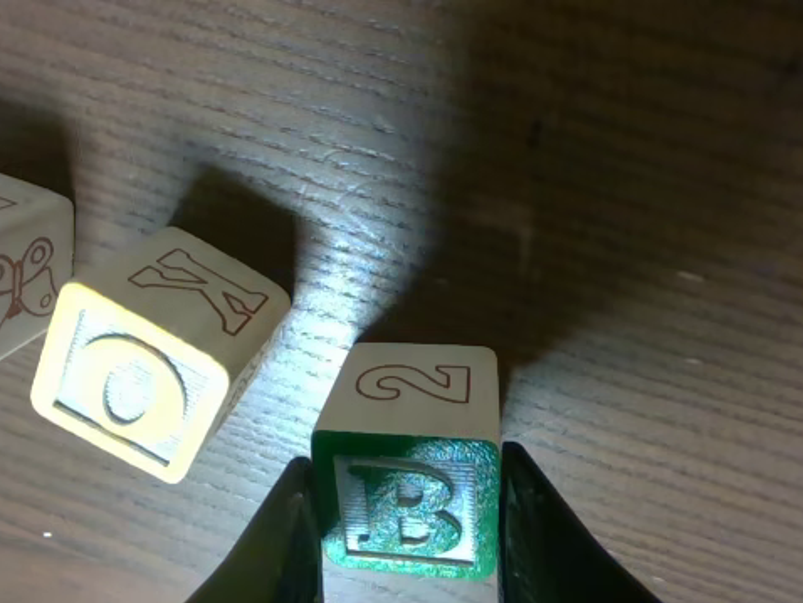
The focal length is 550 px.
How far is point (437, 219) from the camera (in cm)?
10.0
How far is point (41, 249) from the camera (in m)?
0.104
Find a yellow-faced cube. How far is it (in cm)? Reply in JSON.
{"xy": [168, 316], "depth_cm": 8.6}
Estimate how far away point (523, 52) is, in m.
0.087
